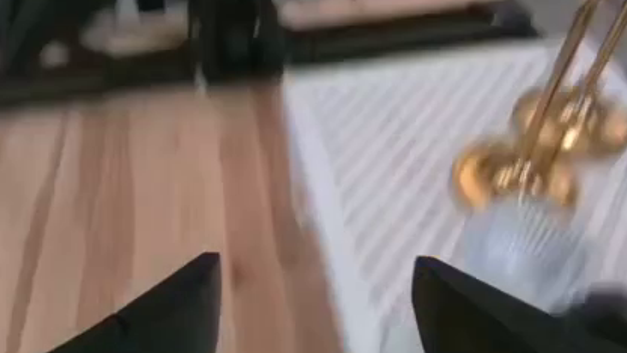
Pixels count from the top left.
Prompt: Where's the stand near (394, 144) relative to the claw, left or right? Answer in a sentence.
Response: The stand near (394, 144) is positioned to the gripper's right.

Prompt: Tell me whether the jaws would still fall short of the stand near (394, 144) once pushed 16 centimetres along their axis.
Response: yes

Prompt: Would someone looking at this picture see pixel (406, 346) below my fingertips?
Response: Yes.

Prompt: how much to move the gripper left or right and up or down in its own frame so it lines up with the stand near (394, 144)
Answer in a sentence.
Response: Aligning the claw with the stand near (394, 144) in gripper coordinates takes 6.3 centimetres right and 2.2 centimetres down.

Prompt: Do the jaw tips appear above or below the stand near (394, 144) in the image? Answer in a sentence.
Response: The jaw tips appear below the stand near (394, 144) in the image.

